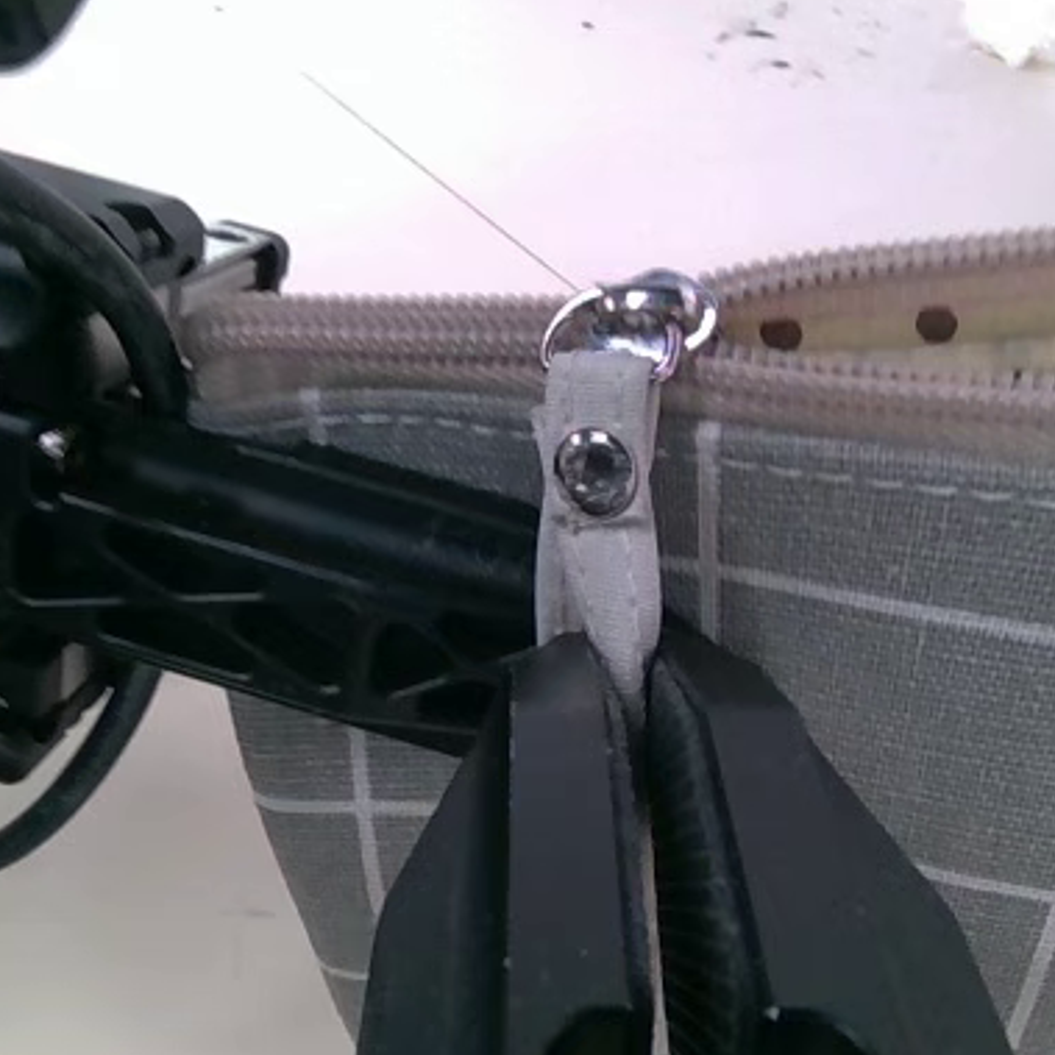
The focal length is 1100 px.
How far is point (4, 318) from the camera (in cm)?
9.8
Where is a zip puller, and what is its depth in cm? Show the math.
Position in the image: (622, 340)
Edge pixels: (574, 629), (640, 276)
Size in the image = √((640 - 574)² + (629 - 276)²) = 359 px
True size ≈ 3.0 cm
Depth = focal length · true size / size in the image = 1100 · 3.0 / 359 = 9.2 cm
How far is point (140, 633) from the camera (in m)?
0.11
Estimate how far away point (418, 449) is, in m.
0.10
